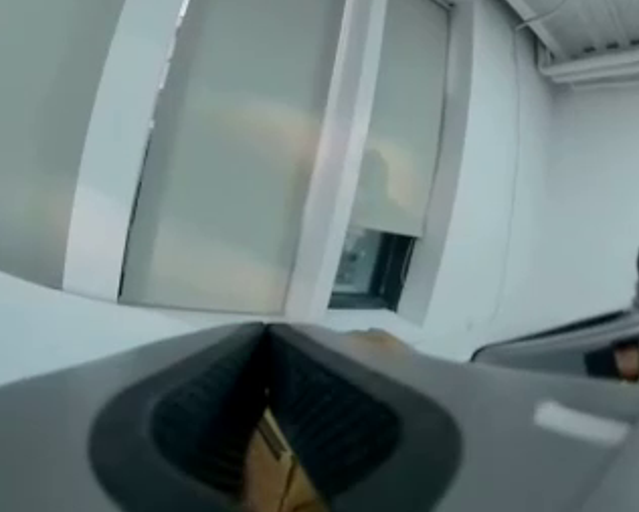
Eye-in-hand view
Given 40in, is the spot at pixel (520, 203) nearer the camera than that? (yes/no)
No

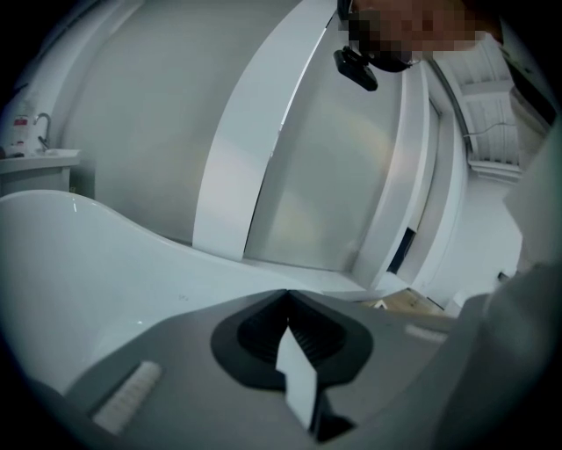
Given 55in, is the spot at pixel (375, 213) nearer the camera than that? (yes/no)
Yes

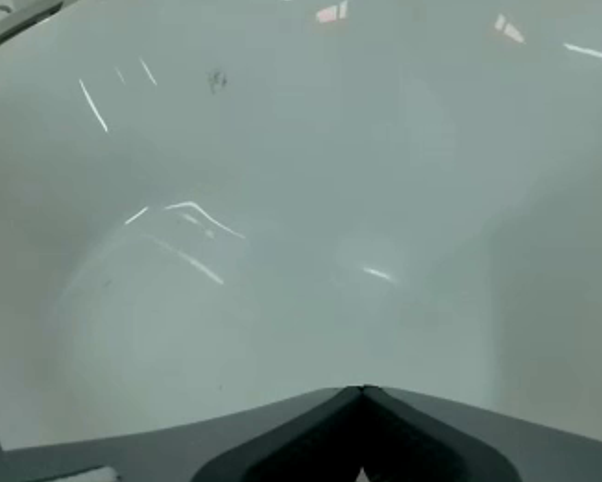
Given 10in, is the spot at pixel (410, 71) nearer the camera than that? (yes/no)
Yes

